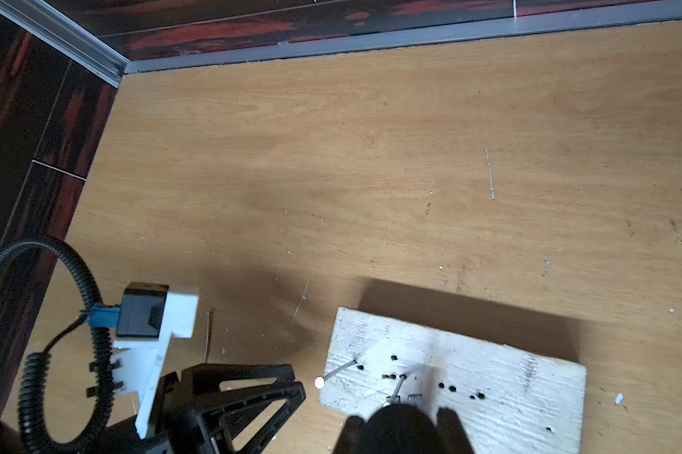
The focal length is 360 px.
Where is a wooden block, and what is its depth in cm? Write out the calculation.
Position in the image: (515, 392)
Edges: (326, 365), (581, 431)
Apparent size = √((581 - 326)² + (431 - 365)²) = 263 px
True size ≈ 19.7 cm
Depth = focal length · true size / apparent size = 360 · 19.7 / 263 = 27.0 cm
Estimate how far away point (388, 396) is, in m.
0.29
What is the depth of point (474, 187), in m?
0.35
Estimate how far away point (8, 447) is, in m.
0.19
